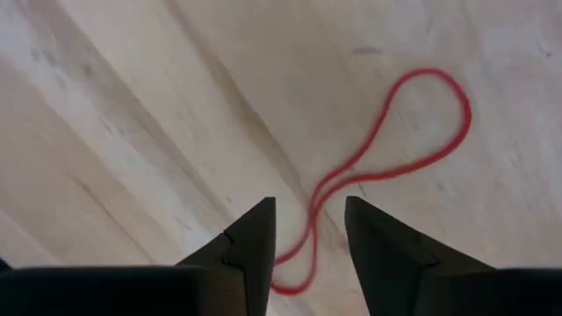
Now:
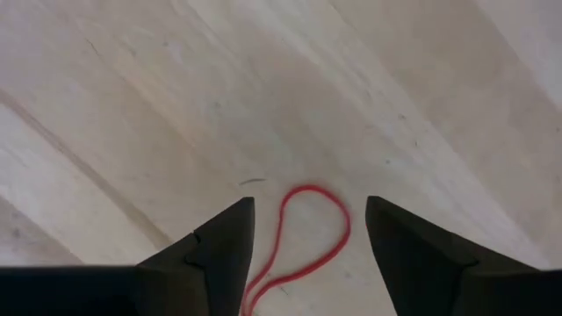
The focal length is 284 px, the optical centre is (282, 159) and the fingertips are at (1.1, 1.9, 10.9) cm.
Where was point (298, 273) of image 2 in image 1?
[386, 174]
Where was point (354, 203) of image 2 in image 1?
[480, 100]
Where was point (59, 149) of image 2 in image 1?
out of view
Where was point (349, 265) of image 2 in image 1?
[446, 176]
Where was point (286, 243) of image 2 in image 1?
[383, 138]
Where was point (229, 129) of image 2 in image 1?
out of view
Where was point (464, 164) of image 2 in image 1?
out of view
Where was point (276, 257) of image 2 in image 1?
[365, 154]
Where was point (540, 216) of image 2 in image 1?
out of view
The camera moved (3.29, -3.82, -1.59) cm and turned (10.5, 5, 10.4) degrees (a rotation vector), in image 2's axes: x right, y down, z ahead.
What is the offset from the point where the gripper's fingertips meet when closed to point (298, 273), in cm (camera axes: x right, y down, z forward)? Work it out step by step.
In image 1: (386, 174)
Lens distortion: small
With the camera's turn undone = (386, 174) rotated by (-10.5, -5, -10.4) degrees = (366, 209)
Disparity in x = 366 - 298 = 68 px
Pixels from centre = 366 - 282 = 84 px
Depth = (focal length * move right - pixels from centre * move ahead) / disparity = (284 * 3.29 - 84 * (-1.59)) / 68 = (934.36 - (-133.56)) / 68 = 1067.92 / 68 = 15.7 cm
Right of the camera = (x - centre x) * depth / focal length = (298 - 282) * 15.7 / 284 = 0.9 cm
Down from the camera = (y - centre y) * depth / focal length = (273 - 159) * 15.7 / 284 = 6.3 cm
Offset = (right, down, depth) - fingertips = (0.9, 6.3, 15.7) - (1.1, 1.9, 10.9) = (-0.2, 4.4, 4.8) cm
Would closing now pinch that exact spot? no
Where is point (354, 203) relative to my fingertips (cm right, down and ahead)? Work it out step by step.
In image 1: (480, 100)
Lens distortion: small
With the camera's turn undone = (480, 100) rotated by (-10.5, -5, -10.4) degrees = (432, 125)
Disparity in x = 432 - 354 = 78 px
Pixels from centre = 432 - 282 = 150 px
Depth = (focal length * move right - pixels from centre * move ahead) / disparity = (284 * 3.29 - 150 * (-1.59)) / 78 = (934.36 - (-238.5)) / 78 = 1172.86 / 78 = 15.0 cm
Right of the camera = (x - centre x) * depth / focal length = (354 - 282) * 15.0 / 284 = 3.8 cm
Down from the camera = (y - centre y) * depth / focal length = (203 - 159) * 15.0 / 284 = 2.3 cm
Offset = (right, down, depth) - fingertips = (3.8, 2.3, 15.0) - (1.1, 1.9, 10.9) = (2.7, 0.4, 4.1) cm
Would closing now pinch that exact spot? no
